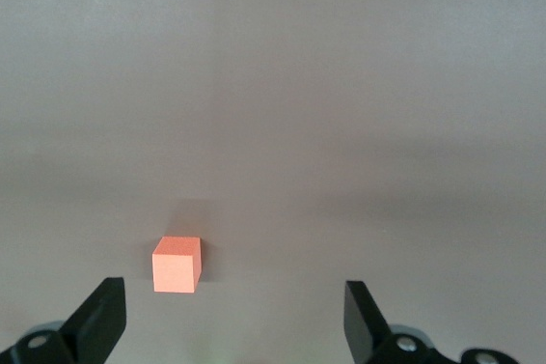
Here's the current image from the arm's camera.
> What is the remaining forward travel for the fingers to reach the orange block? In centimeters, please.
About 38 cm along the axis.
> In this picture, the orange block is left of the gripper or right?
Left, I think.
